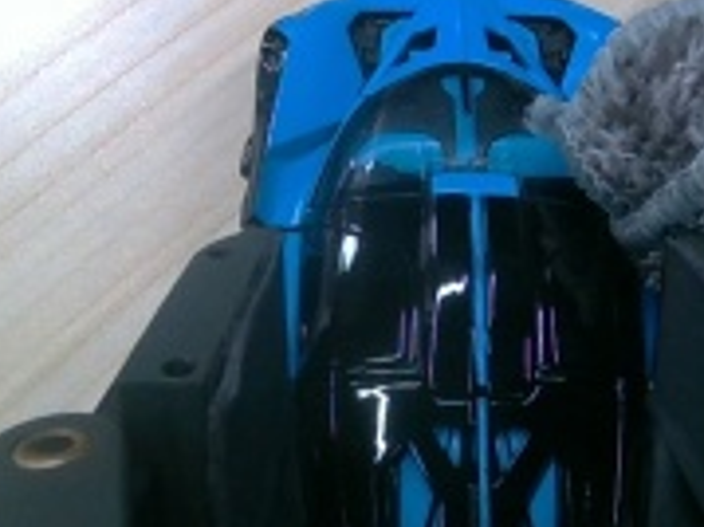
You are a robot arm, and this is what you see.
how far apart the blue toy car at <466, 344> and point <163, 348>
Answer in cm. Leave out the unit.
3
how far apart point <5, 320> and point <296, 367>
Answer in cm. Leave out the unit.
7
how far apart point <572, 269> and point <49, 100>
Answer in cm. Leave out the unit.
11
What's the camera depth reading for the blue toy car at <466, 344>? Answer in cm. Leave out the unit.
9
I'd like the distance from the camera to point <296, 367>. Answer in cm. Leave out the unit.
9
